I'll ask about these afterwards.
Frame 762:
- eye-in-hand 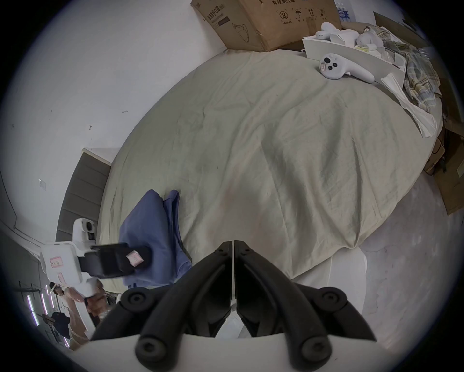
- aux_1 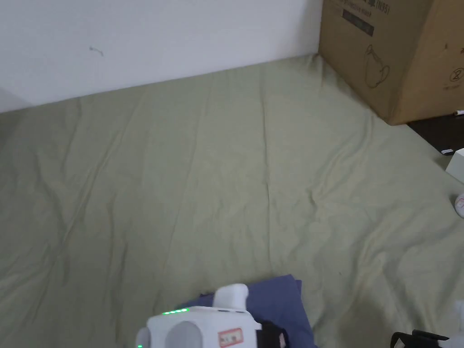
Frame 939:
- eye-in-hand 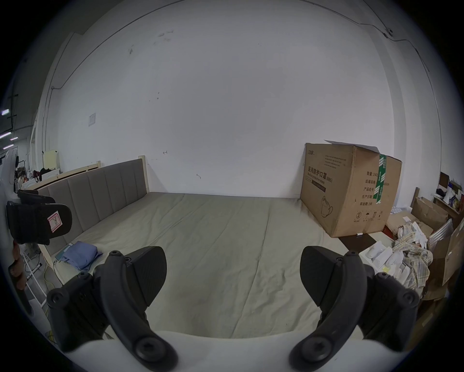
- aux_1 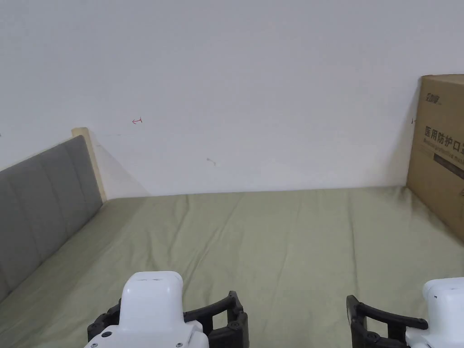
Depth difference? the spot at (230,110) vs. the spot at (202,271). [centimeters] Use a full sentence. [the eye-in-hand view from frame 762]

Compared with the spot at (202,271), the spot at (230,110) is farther from the lens by 21.3 centimeters.

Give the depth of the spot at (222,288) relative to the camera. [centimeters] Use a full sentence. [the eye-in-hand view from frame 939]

The camera sees the spot at (222,288) at a depth of 37.0 centimeters.

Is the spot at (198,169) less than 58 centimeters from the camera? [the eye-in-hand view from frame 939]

no

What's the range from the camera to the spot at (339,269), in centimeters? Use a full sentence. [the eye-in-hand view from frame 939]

The distance between the lens and the spot at (339,269) is 4.9 centimeters.

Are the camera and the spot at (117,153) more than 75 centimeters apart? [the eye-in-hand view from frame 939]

yes

